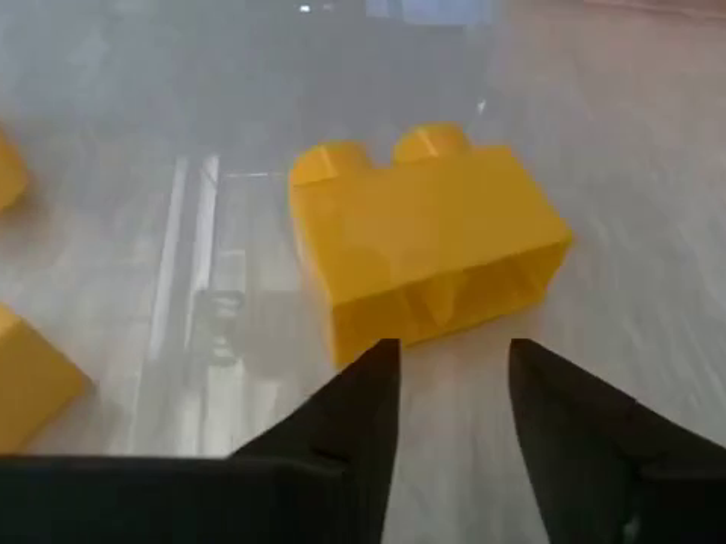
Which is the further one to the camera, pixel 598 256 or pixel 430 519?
pixel 598 256

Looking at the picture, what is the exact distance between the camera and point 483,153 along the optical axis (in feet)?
0.432

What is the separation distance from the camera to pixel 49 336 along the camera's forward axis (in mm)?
137

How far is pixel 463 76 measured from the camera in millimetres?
212

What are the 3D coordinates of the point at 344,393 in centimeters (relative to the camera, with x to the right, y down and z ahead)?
(-0.3, 1.9, 7.6)

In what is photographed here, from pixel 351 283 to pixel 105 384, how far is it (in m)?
0.072

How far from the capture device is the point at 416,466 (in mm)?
118

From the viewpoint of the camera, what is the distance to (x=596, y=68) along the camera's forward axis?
0.220m

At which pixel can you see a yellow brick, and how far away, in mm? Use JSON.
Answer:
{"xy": [427, 241], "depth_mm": 114}

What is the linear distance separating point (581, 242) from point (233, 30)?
0.179 meters

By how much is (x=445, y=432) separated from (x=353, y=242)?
5.4 cm

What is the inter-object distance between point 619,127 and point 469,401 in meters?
0.139

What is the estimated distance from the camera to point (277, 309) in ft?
0.468

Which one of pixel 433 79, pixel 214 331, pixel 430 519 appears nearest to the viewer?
pixel 430 519

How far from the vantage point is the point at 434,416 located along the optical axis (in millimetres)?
125

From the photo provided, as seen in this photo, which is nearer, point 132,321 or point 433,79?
point 132,321

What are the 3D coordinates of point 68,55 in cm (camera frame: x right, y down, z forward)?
(-12.3, -9.1, 21.3)

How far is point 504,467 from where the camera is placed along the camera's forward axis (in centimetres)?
11.7
